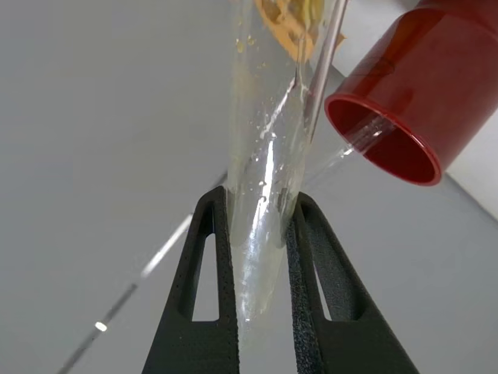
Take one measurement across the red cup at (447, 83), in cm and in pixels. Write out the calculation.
Actual size ≈ 7.3 cm
Opposite edges: (384, 33), (489, 116)
Apparent size = sqrt((489 - 384)^2 + (116 - 33)^2) = 134 px
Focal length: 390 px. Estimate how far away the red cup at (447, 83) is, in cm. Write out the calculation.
Depth = focal length * actual size / apparent size = 390 * 7.3 / 134 = 21.2 cm
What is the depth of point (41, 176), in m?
0.41
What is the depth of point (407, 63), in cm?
20.0
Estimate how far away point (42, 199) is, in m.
0.41
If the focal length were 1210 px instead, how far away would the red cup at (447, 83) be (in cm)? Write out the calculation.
Depth = focal length * actual size / apparent size = 1210 * 7.3 / 134 = 65.9 cm
